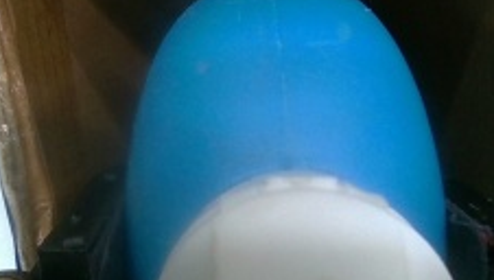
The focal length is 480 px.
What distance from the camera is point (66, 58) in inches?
4.06

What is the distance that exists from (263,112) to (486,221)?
1.59 inches

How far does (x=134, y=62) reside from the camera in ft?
0.461

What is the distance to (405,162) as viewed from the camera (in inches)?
2.83

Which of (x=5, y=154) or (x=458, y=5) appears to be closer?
(x=5, y=154)

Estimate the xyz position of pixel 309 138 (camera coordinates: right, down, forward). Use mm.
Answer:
(9, 0, 67)

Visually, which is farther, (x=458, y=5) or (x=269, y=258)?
(x=458, y=5)

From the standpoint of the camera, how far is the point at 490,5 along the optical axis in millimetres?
106

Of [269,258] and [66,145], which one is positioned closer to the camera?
[269,258]

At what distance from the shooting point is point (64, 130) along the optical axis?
0.322ft

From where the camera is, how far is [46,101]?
9.2 centimetres

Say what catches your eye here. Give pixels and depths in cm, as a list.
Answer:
- blue bottle (287,123): 6.7 cm

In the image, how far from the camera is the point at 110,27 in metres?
0.130

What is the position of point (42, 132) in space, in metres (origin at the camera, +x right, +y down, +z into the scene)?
(-0.039, -0.001, 0.088)

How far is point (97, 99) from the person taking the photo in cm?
11.7

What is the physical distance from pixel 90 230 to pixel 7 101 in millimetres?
29

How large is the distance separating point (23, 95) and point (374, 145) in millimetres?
60

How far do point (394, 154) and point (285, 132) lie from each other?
17 mm
